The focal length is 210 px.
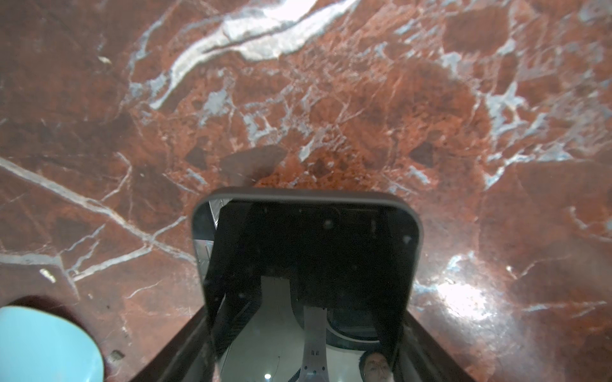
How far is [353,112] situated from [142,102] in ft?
0.271

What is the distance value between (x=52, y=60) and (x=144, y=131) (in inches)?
1.68

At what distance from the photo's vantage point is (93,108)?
0.087m

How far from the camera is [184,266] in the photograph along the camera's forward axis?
100 millimetres

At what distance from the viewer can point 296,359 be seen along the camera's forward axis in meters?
0.090

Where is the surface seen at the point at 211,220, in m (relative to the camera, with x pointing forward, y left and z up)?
(0.088, 0.038, -0.012)

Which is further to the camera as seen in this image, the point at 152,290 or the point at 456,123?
the point at 152,290

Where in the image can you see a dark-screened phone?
[307,247]

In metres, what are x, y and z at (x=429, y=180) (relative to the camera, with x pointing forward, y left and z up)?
(0.082, -0.048, 0.003)

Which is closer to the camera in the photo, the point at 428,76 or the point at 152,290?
the point at 428,76

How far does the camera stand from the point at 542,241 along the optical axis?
83 millimetres

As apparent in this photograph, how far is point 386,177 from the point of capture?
0.083 metres

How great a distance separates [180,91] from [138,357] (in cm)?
13.1

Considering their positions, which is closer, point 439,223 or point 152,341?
point 439,223

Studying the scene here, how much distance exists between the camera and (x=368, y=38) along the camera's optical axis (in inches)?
2.88

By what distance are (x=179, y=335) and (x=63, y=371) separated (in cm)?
10.4

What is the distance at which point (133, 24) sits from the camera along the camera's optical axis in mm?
79

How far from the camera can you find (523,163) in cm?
7.8
